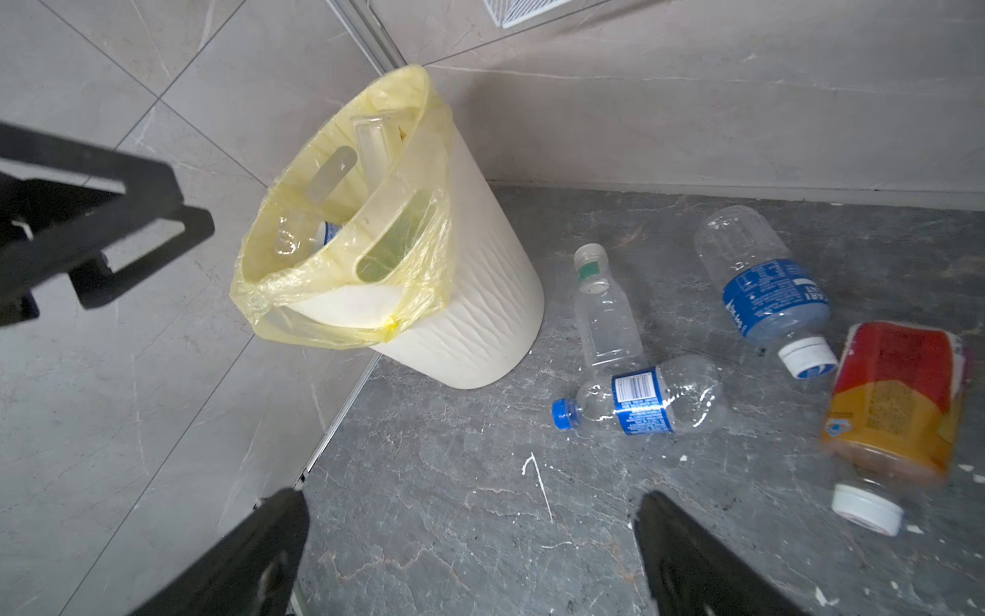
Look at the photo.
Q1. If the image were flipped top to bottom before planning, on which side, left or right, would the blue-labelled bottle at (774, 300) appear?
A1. Right

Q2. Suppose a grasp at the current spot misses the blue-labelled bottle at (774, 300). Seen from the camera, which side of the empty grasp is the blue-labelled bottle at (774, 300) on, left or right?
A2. Right

